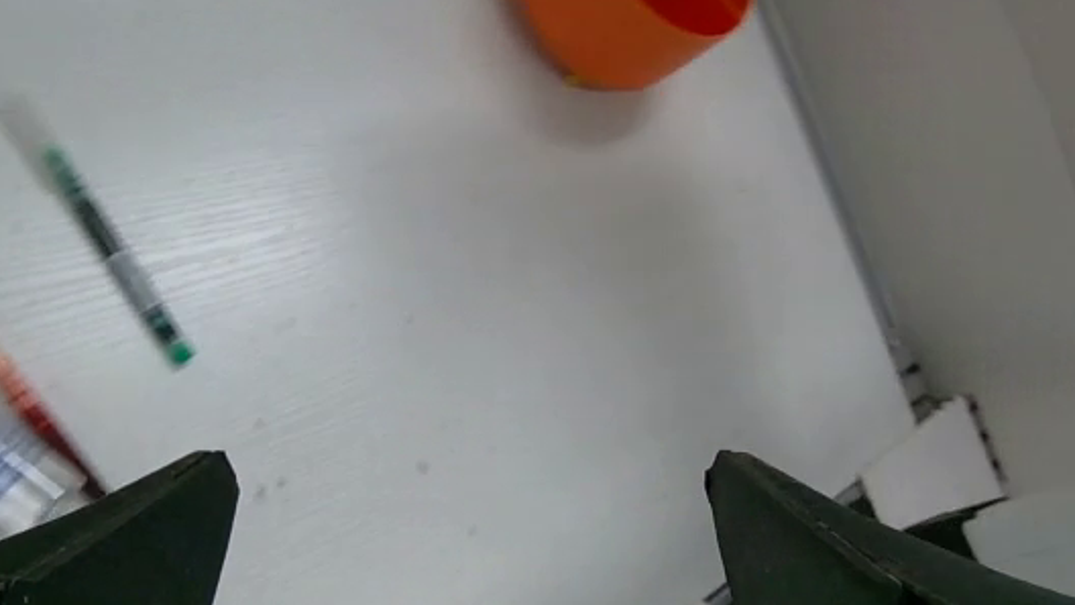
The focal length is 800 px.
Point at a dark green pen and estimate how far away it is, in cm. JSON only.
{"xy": [33, 139], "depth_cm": 36.2}
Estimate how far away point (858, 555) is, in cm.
9.2
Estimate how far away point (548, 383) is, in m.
0.498
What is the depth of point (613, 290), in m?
0.542
